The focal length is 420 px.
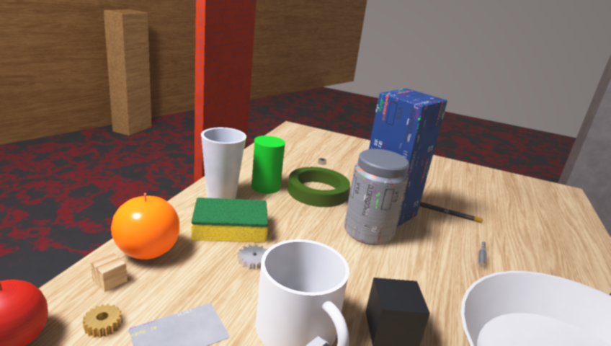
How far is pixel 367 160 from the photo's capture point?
1.874 feet

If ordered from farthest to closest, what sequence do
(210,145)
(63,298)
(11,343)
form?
(210,145)
(63,298)
(11,343)

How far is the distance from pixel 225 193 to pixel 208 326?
0.851 ft

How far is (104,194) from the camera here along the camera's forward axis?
223.1 centimetres

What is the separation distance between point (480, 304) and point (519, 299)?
0.064 m

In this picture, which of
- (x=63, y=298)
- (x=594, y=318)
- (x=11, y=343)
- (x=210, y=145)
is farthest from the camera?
(x=210, y=145)

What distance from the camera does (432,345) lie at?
1.473ft

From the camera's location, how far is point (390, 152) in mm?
609

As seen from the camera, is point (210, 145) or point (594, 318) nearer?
point (594, 318)

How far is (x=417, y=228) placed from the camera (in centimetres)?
66.6

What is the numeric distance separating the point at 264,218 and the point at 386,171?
6.91 inches

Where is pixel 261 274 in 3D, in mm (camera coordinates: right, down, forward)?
(-42, 97, 408)

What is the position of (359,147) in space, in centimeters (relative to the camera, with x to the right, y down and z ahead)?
(12.2, -5.8, 96.4)

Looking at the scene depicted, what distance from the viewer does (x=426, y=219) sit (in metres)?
0.696

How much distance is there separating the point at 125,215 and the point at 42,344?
150mm

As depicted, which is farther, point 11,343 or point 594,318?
point 594,318

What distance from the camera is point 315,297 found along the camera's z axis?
383 millimetres

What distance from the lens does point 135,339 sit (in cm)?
40.9

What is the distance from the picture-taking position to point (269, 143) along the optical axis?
0.688 m

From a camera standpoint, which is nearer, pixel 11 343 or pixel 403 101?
pixel 11 343

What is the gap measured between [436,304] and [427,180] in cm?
37.1

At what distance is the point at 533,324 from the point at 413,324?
0.554 ft

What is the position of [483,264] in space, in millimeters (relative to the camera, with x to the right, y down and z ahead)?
(245, 127, 586)
